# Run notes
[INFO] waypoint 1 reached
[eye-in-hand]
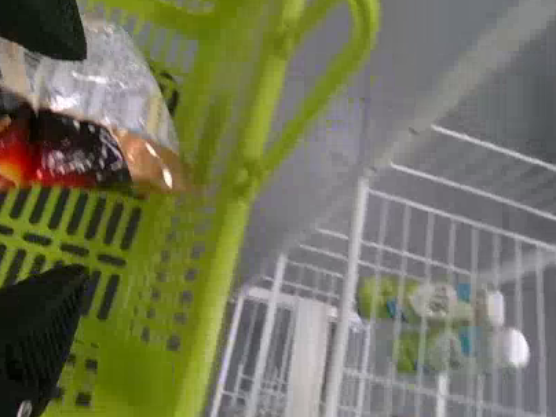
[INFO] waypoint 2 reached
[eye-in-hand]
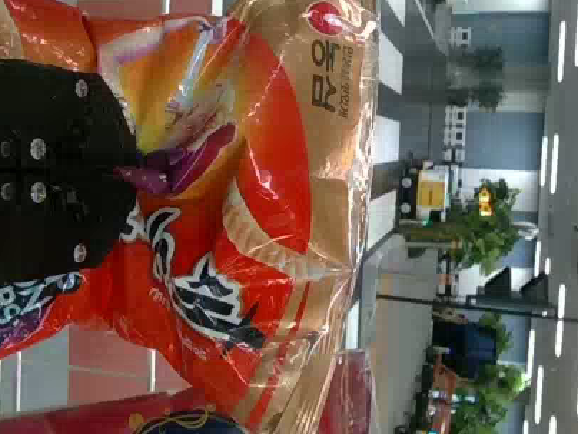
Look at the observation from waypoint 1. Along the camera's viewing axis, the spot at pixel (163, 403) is 270 millimetres out.
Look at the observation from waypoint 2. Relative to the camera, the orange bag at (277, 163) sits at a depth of 150 millimetres.
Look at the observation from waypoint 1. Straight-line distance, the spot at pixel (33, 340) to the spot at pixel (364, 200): 401 millimetres.
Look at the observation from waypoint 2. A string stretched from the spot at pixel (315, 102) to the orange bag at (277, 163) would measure 20 millimetres.
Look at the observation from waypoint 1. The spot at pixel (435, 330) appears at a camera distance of 699 millimetres.
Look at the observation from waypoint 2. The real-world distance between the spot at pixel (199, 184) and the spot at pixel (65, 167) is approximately 34 millimetres.
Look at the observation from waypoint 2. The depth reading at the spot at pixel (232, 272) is 155 millimetres.
